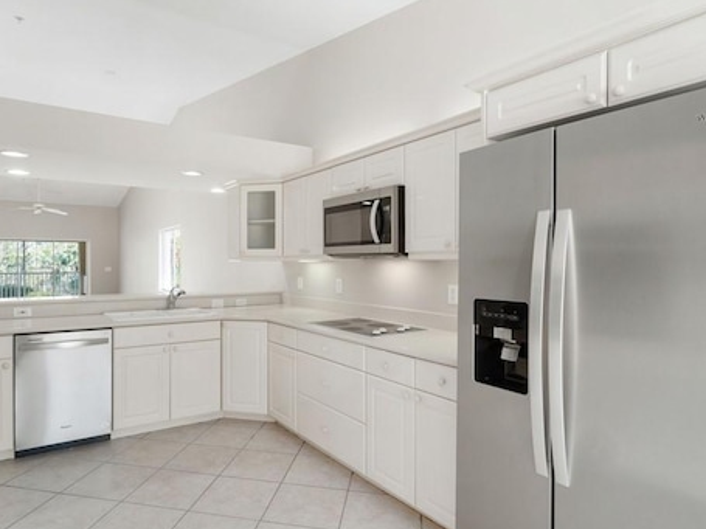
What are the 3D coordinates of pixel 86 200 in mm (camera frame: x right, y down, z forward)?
(-5911, -1403, 9534)

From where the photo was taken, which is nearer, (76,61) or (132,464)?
(132,464)

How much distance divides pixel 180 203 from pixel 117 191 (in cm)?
338

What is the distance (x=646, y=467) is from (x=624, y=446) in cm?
7

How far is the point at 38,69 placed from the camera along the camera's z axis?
4482mm

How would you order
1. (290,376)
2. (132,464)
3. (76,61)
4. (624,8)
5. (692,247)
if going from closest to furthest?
(692,247), (624,8), (132,464), (290,376), (76,61)

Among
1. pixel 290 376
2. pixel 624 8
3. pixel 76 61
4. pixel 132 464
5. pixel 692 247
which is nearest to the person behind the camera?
pixel 692 247

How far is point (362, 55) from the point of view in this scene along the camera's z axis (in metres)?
3.83

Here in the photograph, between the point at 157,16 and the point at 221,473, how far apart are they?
3.42m

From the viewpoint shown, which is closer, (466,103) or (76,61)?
(466,103)

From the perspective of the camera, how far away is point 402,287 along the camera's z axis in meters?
3.37

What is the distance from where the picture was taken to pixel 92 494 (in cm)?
245

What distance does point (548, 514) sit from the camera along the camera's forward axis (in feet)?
5.09

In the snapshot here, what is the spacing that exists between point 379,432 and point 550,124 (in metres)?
1.77

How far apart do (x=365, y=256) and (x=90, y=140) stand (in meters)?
2.15

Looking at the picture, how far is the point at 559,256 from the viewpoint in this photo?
150 centimetres

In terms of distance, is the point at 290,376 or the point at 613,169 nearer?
the point at 613,169

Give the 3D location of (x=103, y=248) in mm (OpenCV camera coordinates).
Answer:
(-5793, -357, 9992)

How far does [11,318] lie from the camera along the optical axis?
10.4 feet

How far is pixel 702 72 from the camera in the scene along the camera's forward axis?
1.38m

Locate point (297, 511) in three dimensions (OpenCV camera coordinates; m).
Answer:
(-0.31, 1.34, 2.41)

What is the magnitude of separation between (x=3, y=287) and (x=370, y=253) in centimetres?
981

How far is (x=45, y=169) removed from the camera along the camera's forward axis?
11.6 ft
